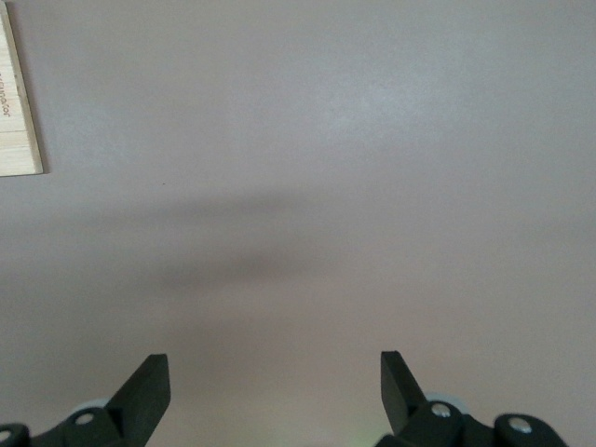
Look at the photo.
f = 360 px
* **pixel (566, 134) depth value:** 51.4 cm
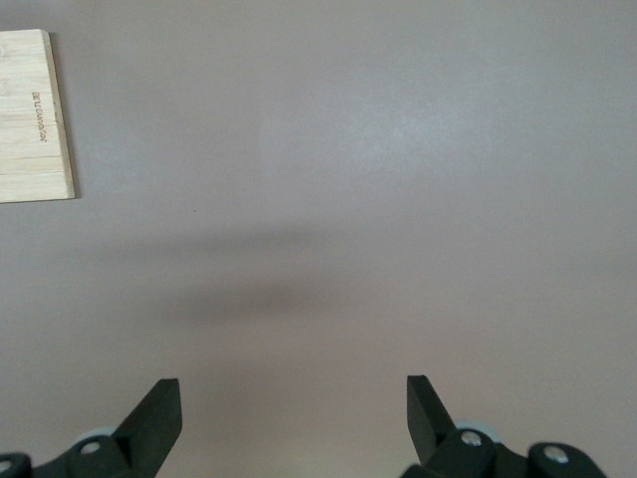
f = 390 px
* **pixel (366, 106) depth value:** 54.5 cm
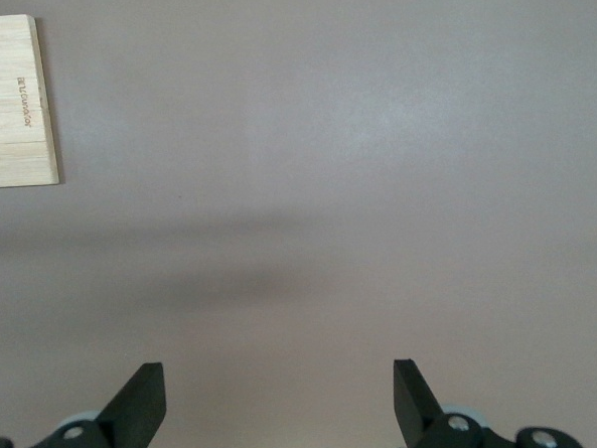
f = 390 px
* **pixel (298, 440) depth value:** 64.8 cm
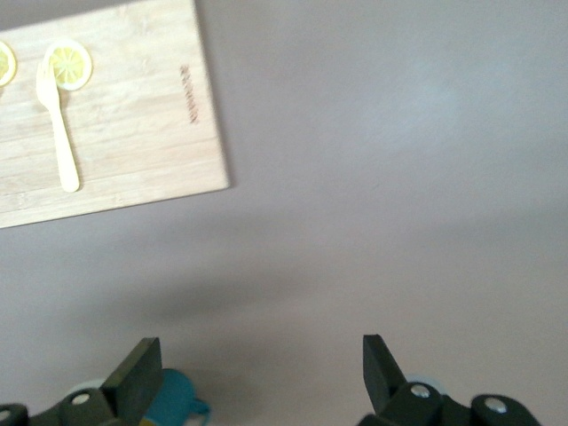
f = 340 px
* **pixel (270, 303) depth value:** 46.1 cm
